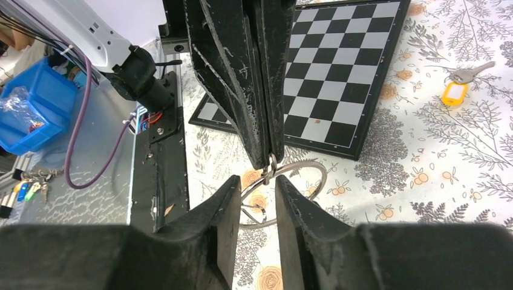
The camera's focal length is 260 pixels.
If you cut the picture in two and binned the half without the yellow tag at column 455, row 93, which half, right or left, did you bin?
left

In the picture, is moving to the yellow tag at column 455, row 93 from the centre a move away from or towards the left edge?
away from

